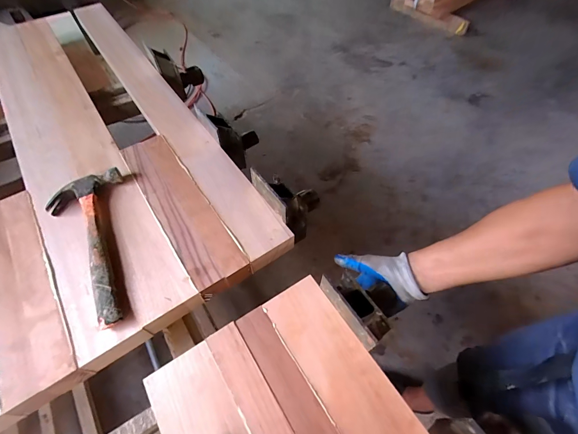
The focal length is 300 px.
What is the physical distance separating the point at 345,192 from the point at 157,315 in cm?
127.2

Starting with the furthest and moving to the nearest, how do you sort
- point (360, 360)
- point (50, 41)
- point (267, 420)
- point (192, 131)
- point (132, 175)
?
point (50, 41)
point (192, 131)
point (132, 175)
point (360, 360)
point (267, 420)

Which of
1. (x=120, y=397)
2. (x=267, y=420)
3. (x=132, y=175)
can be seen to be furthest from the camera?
(x=120, y=397)

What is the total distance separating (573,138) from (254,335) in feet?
5.842

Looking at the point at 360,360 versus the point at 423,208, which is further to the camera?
the point at 423,208

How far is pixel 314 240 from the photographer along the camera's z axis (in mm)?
1450

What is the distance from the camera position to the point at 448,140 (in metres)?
1.657

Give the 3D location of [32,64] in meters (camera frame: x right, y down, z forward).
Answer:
(-0.667, -0.397, 0.779)

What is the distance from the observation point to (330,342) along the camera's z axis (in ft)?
1.402

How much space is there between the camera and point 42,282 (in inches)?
18.35

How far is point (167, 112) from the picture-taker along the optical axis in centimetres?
69.0

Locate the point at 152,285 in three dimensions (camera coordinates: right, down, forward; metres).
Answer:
(-0.213, 0.107, 0.468)

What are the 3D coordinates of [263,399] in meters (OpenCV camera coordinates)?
(-0.032, 0.233, 0.384)

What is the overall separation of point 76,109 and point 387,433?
874 millimetres

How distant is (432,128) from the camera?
1.696m

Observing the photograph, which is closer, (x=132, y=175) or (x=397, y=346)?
(x=132, y=175)

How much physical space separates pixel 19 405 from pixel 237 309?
963 millimetres

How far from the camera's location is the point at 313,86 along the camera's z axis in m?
1.912

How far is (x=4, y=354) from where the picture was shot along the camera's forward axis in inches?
16.24

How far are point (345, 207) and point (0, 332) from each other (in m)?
1.309

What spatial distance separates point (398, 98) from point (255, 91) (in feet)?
3.005

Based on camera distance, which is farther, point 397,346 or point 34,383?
point 397,346

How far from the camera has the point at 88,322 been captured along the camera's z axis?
439mm
